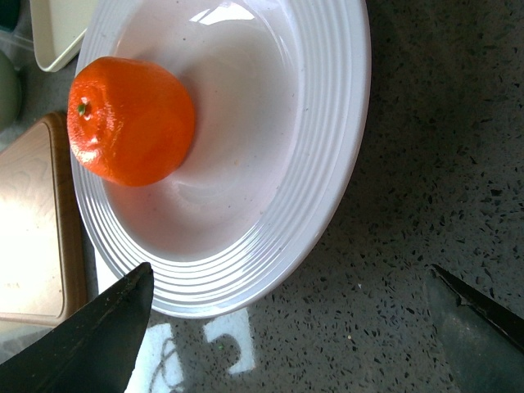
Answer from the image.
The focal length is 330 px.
### Judged from the camera's view, is the sentence 'the orange at (129, 110) is not on the gripper's left' true or false?
false

### Without any mirroring error, which side of the gripper does the orange at (129, 110) show up on in the camera image, right or left?
left

